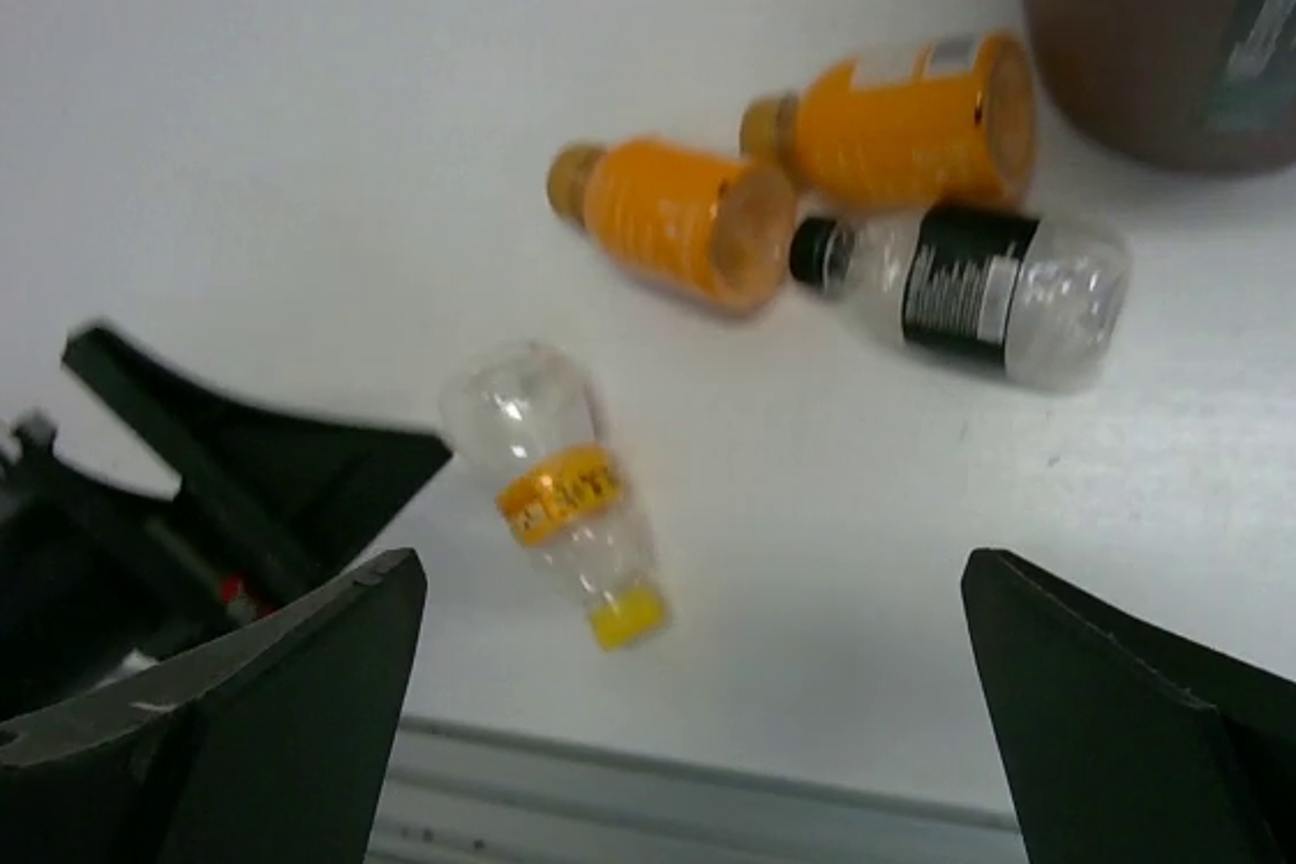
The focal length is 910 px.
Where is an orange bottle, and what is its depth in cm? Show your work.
Location: (913, 125)
Edges: (742, 124), (1033, 118)
Apparent size = √((1033 − 742)² + (124 − 118)²) = 291 px
Actual size ≈ 12.2 cm
Depth = focal length × actual size / apparent size = 910 × 12.2 / 291 = 38.2 cm
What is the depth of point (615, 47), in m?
0.476
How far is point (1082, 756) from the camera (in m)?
0.104
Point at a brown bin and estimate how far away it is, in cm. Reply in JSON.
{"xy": [1227, 15], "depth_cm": 24.1}
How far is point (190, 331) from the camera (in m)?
0.561
